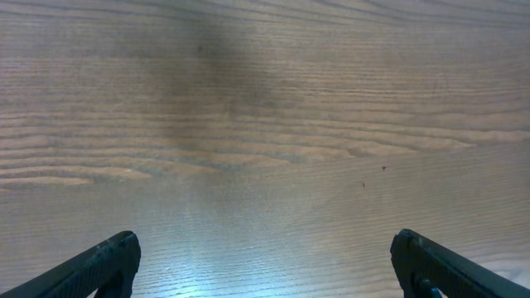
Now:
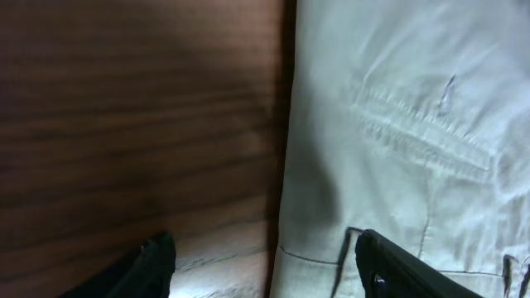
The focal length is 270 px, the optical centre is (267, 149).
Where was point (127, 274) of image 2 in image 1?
on the gripper
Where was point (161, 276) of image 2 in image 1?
on the gripper
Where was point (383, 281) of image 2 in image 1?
on the gripper
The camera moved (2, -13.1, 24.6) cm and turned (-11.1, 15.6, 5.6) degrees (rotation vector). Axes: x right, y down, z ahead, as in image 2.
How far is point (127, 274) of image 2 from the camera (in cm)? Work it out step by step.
In image 1: it moves with the camera, so can't triangulate
Depth by eye ~ 6.4 cm
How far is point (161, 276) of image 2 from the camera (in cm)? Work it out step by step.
In image 1: it moves with the camera, so can't triangulate
Depth by eye ~ 8.3 cm
